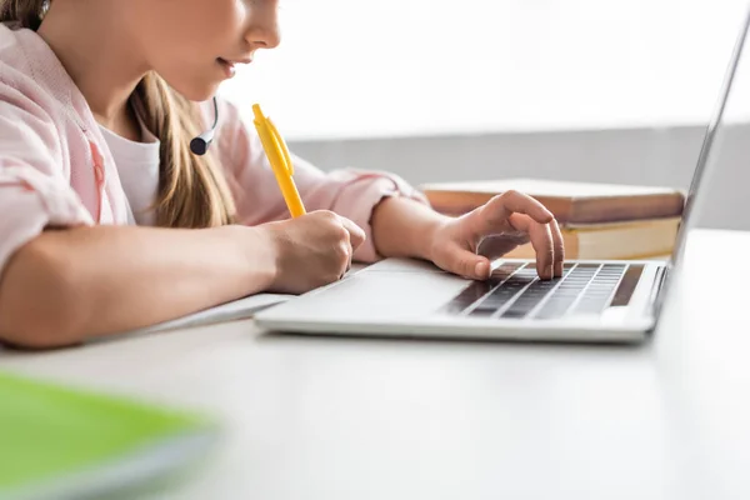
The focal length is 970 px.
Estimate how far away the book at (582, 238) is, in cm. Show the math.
Opposite edges: (504, 254), (674, 242)
True size ~ 17.8 cm
Apparent size = sqrt((674 - 504)**2 + (254 - 242)**2) = 170 px
Distance = focal length * true size / apparent size = 970 * 17.8 / 170 = 101.6 cm
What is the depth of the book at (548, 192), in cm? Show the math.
Opposite edges: (424, 194), (682, 209)
True size ~ 27.7 cm
Apparent size = sqrt((682 - 424)**2 + (209 - 194)**2) = 258 px
Distance = focal length * true size / apparent size = 970 * 27.7 / 258 = 104.1 cm
